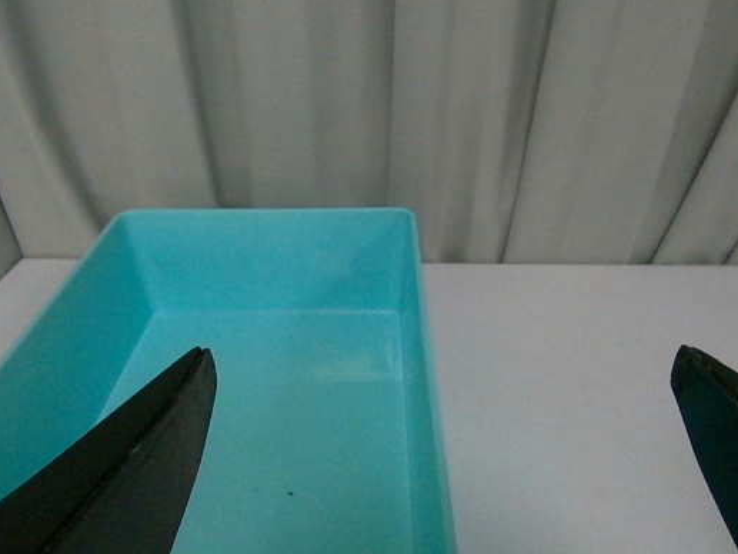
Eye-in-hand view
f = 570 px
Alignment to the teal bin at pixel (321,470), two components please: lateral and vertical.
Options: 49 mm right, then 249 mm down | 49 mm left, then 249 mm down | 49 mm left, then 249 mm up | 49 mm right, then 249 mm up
49 mm left, then 249 mm down
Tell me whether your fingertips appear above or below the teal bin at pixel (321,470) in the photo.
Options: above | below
above
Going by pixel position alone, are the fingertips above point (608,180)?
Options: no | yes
no
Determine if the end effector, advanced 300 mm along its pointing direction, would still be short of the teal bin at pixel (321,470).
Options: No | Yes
No
